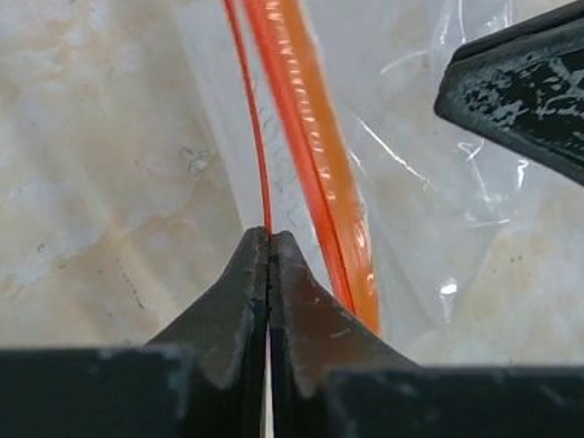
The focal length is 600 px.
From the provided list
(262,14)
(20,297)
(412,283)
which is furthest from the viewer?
(412,283)

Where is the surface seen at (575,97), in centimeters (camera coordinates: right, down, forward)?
(5.4, -2.3, 11.5)

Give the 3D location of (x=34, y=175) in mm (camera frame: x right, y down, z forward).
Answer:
(-96, -16, 219)

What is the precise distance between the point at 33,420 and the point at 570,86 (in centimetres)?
11.2

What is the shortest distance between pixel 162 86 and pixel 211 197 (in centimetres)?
5.0

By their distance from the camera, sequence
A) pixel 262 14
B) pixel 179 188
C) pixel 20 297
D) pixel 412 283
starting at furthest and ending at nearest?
1. pixel 412 283
2. pixel 179 188
3. pixel 20 297
4. pixel 262 14

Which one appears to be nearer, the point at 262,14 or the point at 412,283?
the point at 262,14

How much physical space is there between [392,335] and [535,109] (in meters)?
0.17

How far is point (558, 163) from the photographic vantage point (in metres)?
0.12

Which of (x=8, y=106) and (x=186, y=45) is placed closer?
(x=8, y=106)

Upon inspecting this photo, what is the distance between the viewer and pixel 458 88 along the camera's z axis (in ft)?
0.40

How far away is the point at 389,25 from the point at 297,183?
0.322ft

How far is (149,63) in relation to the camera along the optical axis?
24.2 cm

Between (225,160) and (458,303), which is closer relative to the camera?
(225,160)

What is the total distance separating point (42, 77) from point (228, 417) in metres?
0.21

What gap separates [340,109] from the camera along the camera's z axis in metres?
0.28

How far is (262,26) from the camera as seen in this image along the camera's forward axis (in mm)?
136

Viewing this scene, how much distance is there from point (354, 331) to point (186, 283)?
0.514 feet

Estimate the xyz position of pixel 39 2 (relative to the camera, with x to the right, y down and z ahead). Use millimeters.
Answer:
(-100, -86, 227)

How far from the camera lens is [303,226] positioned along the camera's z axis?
0.26 meters

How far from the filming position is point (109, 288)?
0.23m

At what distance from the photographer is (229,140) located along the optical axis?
25.2cm

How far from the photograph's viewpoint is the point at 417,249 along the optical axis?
28.1 centimetres
